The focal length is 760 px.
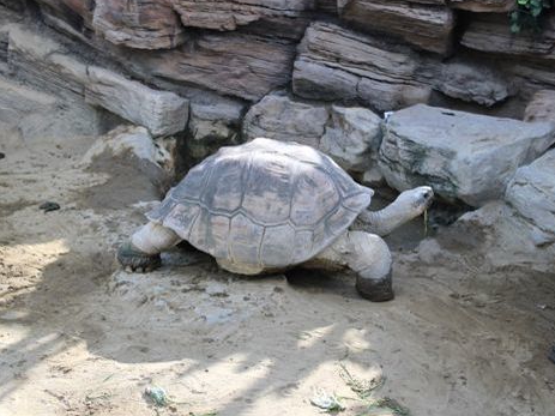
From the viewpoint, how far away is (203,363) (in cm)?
400

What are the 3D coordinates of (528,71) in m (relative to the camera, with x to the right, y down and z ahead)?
(2.14, -1.17, 6.44)

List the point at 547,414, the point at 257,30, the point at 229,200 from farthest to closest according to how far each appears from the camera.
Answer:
the point at 257,30
the point at 229,200
the point at 547,414

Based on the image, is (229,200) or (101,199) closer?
(229,200)

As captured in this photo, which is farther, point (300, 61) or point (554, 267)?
point (300, 61)

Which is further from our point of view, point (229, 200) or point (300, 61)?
point (300, 61)

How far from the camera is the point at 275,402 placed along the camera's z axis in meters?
3.69

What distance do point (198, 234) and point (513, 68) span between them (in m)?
3.31

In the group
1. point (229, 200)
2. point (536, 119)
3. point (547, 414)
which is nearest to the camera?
point (547, 414)

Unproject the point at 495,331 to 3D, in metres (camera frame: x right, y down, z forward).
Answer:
(1.28, 0.72, 4.46)

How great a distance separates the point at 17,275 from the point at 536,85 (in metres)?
4.41

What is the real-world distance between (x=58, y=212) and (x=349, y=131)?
2.57m

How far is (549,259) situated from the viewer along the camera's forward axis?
16.9 ft

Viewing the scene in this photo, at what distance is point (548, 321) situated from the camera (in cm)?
461

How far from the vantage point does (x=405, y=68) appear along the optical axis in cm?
674

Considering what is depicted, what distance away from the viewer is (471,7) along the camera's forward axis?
20.3 feet

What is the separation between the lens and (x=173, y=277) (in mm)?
5049

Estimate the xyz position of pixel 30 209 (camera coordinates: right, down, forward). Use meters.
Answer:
(-2.00, 0.01, 6.18)

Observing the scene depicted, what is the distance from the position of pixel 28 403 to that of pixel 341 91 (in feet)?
13.9

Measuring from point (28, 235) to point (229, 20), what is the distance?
9.24 ft

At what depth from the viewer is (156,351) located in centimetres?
414

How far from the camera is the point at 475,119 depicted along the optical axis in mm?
6154

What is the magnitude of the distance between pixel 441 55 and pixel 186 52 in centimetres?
251
